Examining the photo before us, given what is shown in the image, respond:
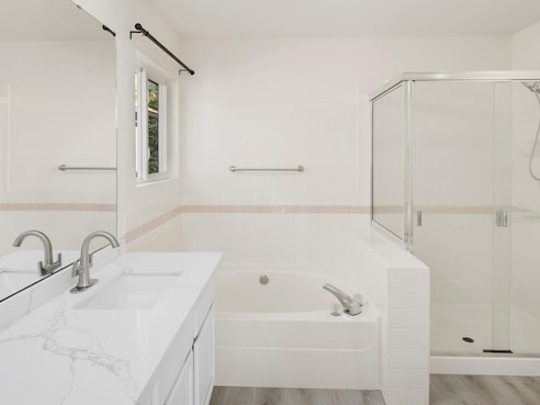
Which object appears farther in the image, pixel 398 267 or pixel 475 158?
pixel 475 158

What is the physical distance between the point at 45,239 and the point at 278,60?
2660 millimetres

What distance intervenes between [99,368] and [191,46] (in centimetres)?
324

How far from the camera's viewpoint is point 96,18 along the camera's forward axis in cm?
215

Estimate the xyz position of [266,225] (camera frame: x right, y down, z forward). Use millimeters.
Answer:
(-33, 202, 3834)

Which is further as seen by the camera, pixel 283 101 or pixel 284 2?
pixel 283 101

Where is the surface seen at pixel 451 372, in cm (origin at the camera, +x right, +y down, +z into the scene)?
(115, 108, 275)

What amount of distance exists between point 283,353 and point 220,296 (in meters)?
1.07

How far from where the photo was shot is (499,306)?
285 cm

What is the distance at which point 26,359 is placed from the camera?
115cm

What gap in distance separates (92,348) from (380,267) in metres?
1.83

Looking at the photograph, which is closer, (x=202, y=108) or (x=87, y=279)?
(x=87, y=279)

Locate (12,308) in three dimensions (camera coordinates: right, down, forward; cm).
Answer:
(-85, 35, 144)

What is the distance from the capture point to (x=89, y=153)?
2031 millimetres

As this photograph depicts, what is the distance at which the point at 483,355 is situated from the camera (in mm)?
2778

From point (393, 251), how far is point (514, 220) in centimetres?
83

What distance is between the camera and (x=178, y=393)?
1.41 m

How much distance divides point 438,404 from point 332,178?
1.94 meters

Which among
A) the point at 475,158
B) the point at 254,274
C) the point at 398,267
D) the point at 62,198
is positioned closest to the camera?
the point at 62,198

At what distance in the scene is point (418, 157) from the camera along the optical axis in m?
2.89

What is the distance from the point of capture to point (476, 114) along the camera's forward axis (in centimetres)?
289

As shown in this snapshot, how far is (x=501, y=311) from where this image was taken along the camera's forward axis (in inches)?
112

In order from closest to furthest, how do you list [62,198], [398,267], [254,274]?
[62,198] → [398,267] → [254,274]
